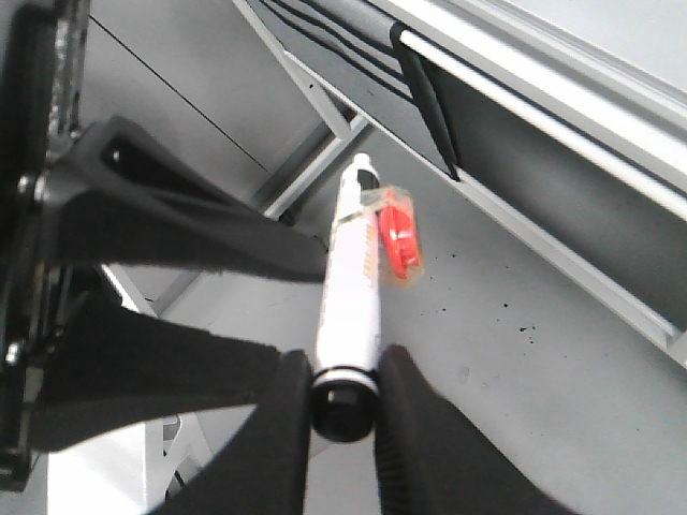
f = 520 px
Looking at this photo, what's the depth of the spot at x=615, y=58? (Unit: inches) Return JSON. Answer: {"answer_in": 9.6}
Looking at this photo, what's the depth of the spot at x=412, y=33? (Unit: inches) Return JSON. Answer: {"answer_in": 16.8}
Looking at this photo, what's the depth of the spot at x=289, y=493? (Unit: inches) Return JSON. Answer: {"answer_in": 2.6}
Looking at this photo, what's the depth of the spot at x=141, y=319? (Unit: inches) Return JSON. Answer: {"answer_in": 6.8}
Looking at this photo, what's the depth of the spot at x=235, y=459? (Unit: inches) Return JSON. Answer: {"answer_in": 2.9}
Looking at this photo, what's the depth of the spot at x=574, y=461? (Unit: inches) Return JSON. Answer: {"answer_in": 35.5}
